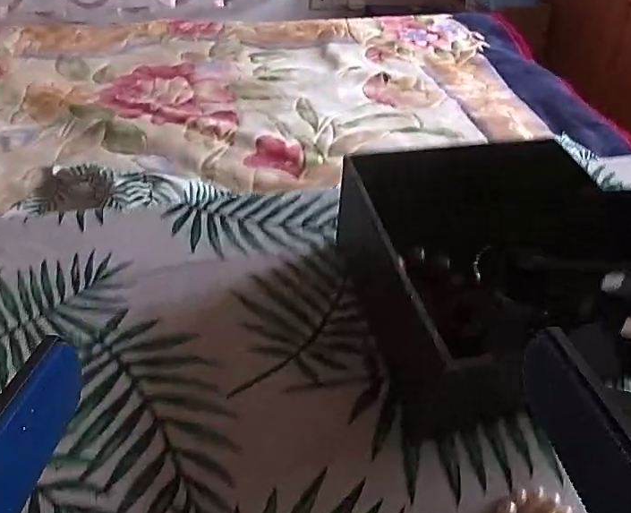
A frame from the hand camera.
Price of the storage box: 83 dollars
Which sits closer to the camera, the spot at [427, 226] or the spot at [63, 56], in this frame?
spot at [427, 226]
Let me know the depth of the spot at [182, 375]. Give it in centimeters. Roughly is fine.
24
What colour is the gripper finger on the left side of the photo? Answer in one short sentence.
The left gripper finger is blue.
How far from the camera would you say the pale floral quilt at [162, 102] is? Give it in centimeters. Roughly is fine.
98
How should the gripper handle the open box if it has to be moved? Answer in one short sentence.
Grip it firmly by one wall and keep it level so nothing inside spills out.
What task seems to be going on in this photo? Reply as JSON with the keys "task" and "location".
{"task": "putting small items into or taking them out of an open container", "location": "on a bed"}
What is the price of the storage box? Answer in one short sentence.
The storage box costs 83 dollars.
